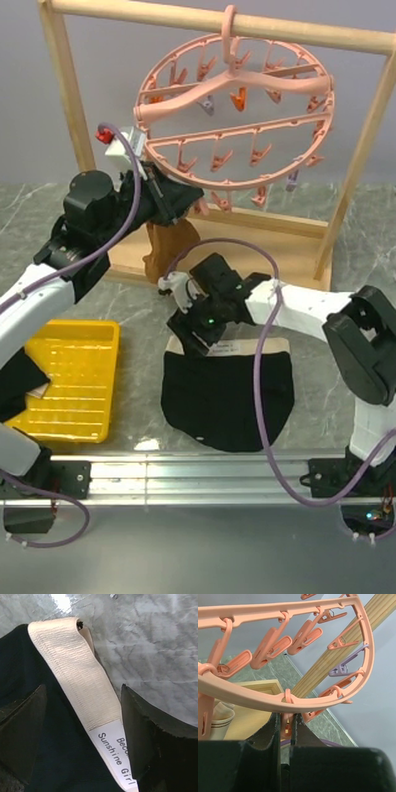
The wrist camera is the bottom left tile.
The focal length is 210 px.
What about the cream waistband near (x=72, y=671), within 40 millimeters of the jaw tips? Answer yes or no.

yes

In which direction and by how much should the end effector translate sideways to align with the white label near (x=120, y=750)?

right: 3.0 centimeters

